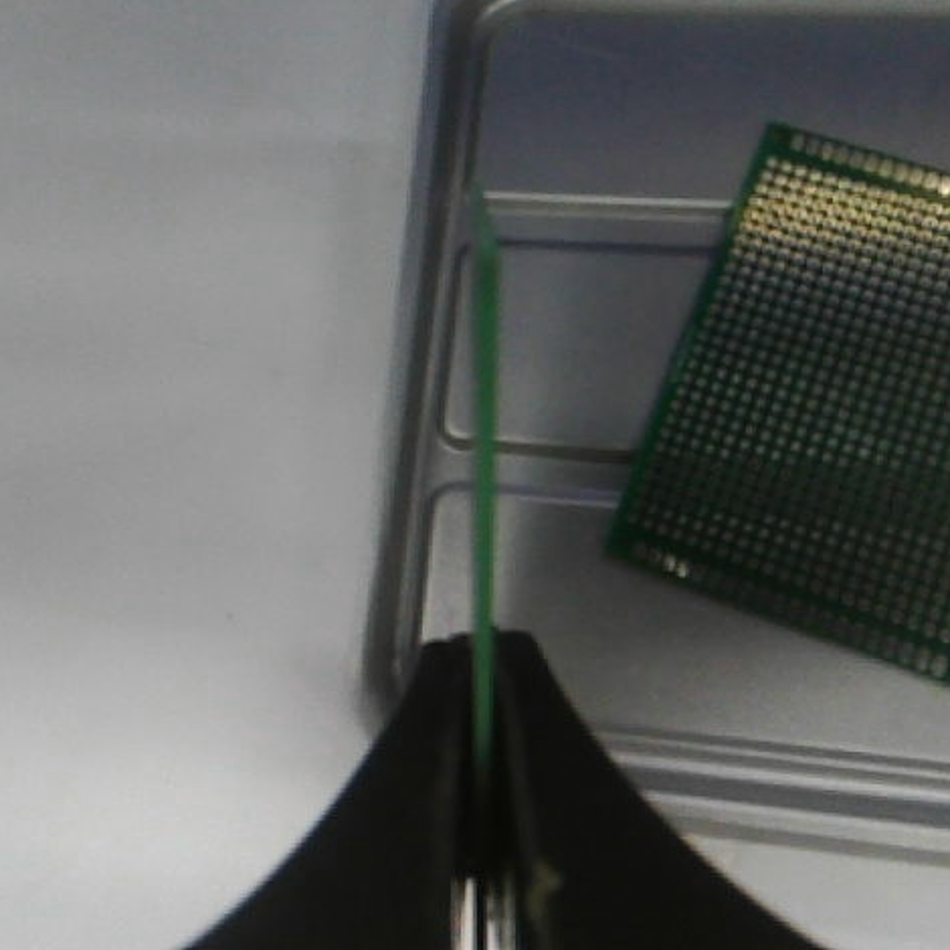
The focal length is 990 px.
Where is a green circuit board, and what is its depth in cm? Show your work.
Position in the image: (845, 449)
Edge pixels: (788, 622), (938, 171)
Span in pixels = √((938 − 788)² + (622 − 171)²) = 475 px
Real span ≈ 8.1 cm
Depth = focal length × real span ÷ span in pixels = 990 × 8.1 ÷ 475 = 16.9 cm
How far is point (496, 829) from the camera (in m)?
0.10
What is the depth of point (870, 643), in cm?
15.8
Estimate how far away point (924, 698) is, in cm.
15.6
